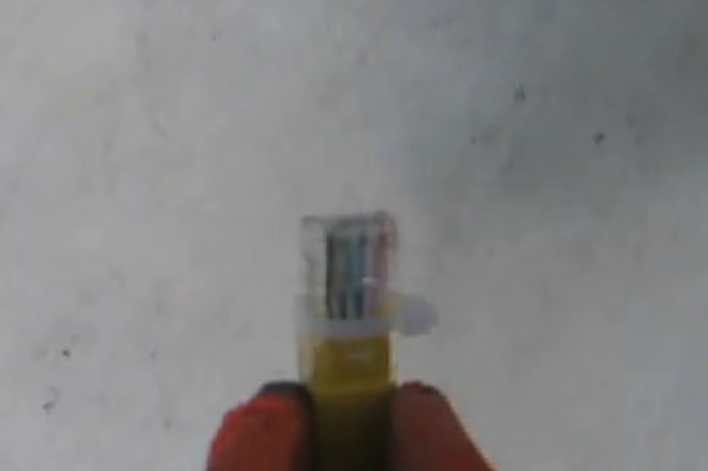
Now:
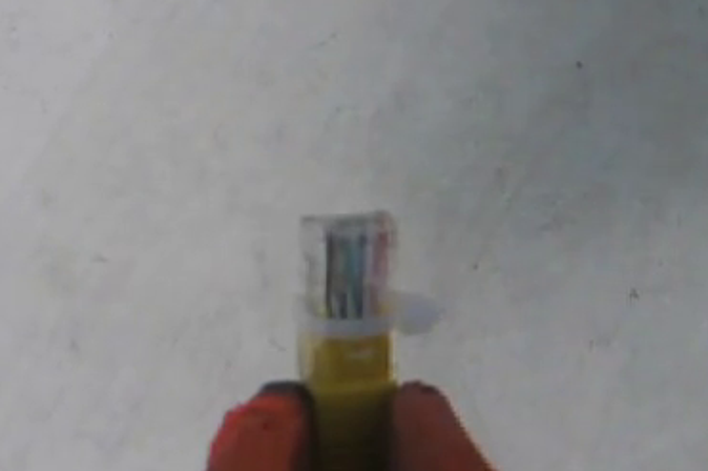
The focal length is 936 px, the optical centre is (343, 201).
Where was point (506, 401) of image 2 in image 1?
[387, 195]
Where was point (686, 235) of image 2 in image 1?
[574, 38]
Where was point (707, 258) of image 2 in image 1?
[594, 62]
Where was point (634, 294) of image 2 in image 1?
[520, 95]
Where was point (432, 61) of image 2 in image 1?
out of view
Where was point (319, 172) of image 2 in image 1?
out of view
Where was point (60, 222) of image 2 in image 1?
out of view
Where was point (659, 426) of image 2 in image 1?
[537, 223]
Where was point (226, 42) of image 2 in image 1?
out of view
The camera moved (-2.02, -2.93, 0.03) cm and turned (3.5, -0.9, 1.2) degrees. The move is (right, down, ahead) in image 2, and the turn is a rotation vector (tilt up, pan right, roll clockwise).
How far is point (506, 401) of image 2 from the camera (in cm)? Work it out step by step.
Match in image 1: (387, 195)
Lens distortion: small
Without the rotation = (387, 195) rotated by (-3.5, 0.9, -1.2) degrees = (402, 251)
Disparity in y = 251 − 401 = -150 px
Pixels from centre = 251 − 201 = 50 px
Depth = (focal length × move down − pixels from centre × move ahead) / disparity = (936 × (-2.93) − 50 × 0.03) / (-150) = (-2742.48 − 1.5) / (-150) = -2743.98 / (-150) = 18.3 cm
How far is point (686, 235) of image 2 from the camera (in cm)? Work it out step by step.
Match in image 1: (574, 38)
Lens distortion: small
Without the rotation = (574, 38) rotated by (-3.5, 0.9, -1.2) degrees = (585, 91)
Disparity in y = 91 − 235 = -144 px
Pixels from centre = 91 − 201 = -110 px
Depth = (focal length × move down − pixels from centre × move ahead) / disparity = (936 × (-2.93) − (-110) × 0.03) / (-144) = (-2742.48 − (-3.3)) / (-144) = -2739.18 / (-144) = 19.0 cm
